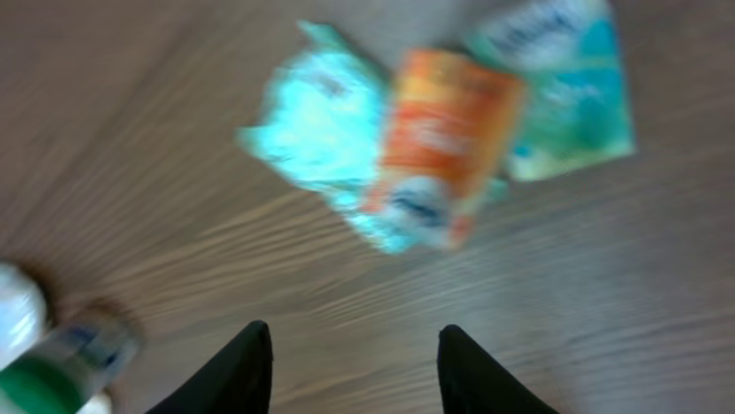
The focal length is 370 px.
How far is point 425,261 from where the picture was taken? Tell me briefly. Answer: The depth is 9.7 inches.
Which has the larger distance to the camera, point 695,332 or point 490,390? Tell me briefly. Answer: Point 695,332 lies farther out.
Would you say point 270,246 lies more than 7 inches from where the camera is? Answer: Yes.
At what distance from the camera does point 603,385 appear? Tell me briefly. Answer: Maybe 10.0 inches.
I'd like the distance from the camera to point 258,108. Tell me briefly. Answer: Estimated at 9.0 inches.
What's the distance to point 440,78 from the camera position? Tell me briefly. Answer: Around 6.0 inches.
